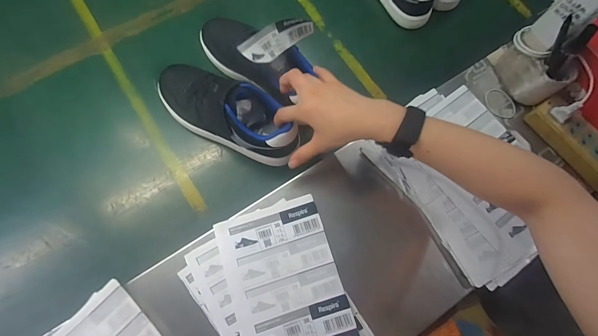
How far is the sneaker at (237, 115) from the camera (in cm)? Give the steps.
Edge pixels: (158, 79), (300, 143)
Real size parallel to the image plane ≈ 22.5 cm
Size in the image = √((300 - 158)² + (143 - 79)²) = 156 px
Focal length ≈ 330 px
Distance = focal length × real size / size in the image = 330 × 22.5 / 156 = 47.6 cm
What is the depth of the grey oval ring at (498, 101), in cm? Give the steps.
Edge pixels: (484, 103), (515, 103)
Real size parallel to the image plane ≈ 5.1 cm
Size in the image = 515 - 484 = 31 px
Distance = focal length × real size / size in the image = 330 × 5.1 / 31 = 54.3 cm
